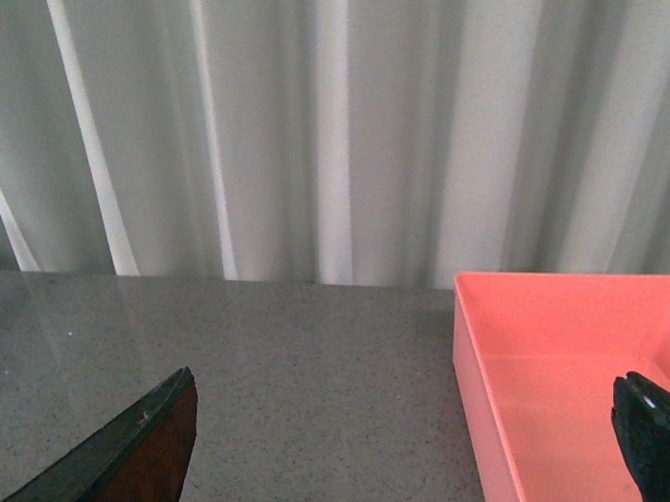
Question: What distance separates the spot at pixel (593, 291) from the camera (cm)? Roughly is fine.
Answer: 52 centimeters

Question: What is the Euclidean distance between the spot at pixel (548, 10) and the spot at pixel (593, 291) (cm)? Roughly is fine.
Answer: 30 centimeters

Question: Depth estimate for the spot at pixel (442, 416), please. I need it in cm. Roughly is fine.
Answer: 47 centimeters

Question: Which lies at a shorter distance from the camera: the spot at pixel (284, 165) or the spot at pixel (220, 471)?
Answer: the spot at pixel (220, 471)

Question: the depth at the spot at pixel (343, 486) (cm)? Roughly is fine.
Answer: 41 centimeters

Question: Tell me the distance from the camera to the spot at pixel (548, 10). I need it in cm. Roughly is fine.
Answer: 53 centimeters

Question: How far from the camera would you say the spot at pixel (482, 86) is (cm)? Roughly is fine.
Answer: 57 centimeters

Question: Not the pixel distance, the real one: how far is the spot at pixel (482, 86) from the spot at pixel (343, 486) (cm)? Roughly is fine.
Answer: 44 centimeters

